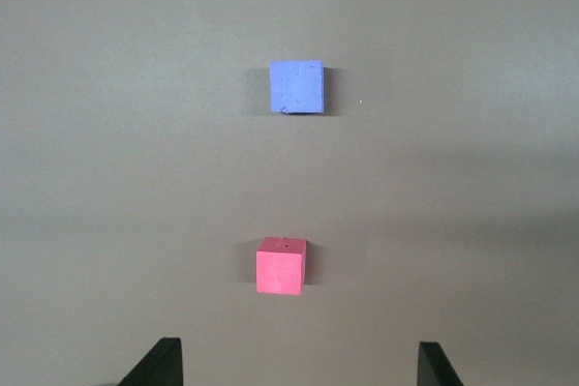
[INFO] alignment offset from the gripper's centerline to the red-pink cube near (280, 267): 5.0 centimetres left and 4.3 centimetres down
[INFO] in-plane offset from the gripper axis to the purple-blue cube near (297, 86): 2.4 centimetres left and 18.3 centimetres up
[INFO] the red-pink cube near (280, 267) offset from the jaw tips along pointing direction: 36.4 centimetres
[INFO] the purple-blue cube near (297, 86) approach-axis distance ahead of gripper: 32.7 centimetres
